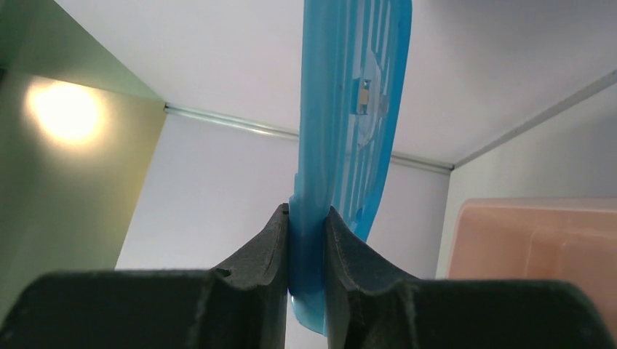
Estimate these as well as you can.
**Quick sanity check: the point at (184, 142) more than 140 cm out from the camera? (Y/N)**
N

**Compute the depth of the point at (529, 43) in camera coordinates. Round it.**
~42 cm

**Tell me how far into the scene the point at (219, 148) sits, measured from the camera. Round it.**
~101 cm

